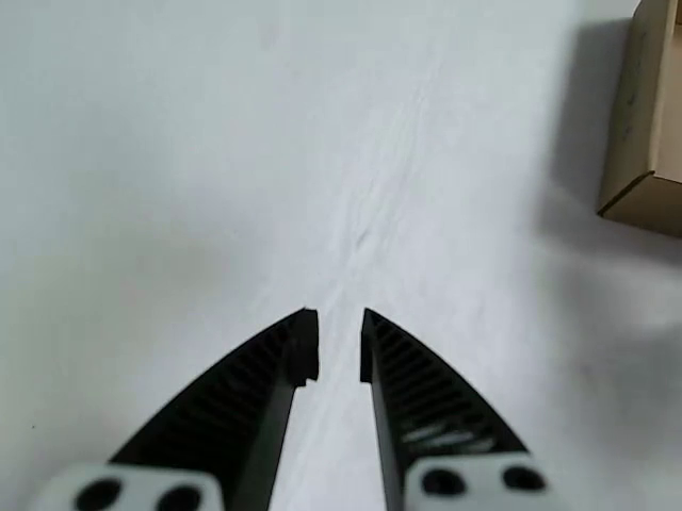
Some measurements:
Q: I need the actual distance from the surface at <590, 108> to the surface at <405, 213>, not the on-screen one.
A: 5.0 in
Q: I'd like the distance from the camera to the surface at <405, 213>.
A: 10.3 in
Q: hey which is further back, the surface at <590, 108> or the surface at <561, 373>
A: The surface at <590, 108>
